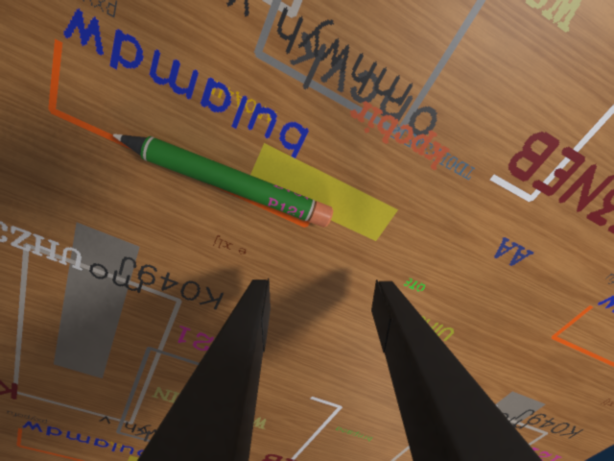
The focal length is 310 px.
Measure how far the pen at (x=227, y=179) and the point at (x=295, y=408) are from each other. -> ~17.1cm
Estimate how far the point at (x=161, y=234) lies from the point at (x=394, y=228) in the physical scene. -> ~11.2cm
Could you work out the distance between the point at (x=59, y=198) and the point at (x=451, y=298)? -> ~19.9cm
